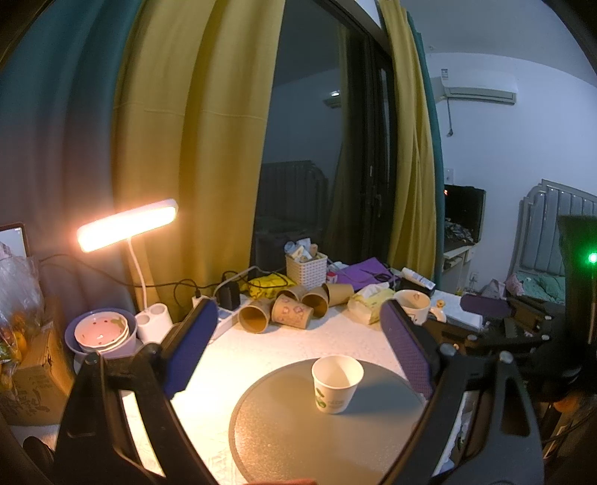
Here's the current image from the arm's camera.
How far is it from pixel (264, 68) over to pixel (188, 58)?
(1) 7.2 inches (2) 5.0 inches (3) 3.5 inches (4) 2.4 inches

(1) 7.2 inches

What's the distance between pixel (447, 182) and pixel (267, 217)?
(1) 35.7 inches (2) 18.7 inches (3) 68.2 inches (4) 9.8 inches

(3) 68.2 inches

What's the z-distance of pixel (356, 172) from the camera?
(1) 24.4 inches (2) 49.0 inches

(2) 49.0 inches

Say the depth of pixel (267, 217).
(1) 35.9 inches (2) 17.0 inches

(1) 35.9 inches

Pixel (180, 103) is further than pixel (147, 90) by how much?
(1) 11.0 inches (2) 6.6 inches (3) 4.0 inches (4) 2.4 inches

(3) 4.0 inches

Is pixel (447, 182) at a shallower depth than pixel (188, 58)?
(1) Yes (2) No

(2) No

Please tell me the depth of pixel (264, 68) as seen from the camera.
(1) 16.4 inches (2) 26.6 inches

(1) 16.4 inches

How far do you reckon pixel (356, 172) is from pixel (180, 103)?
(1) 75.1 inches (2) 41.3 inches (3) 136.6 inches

(2) 41.3 inches

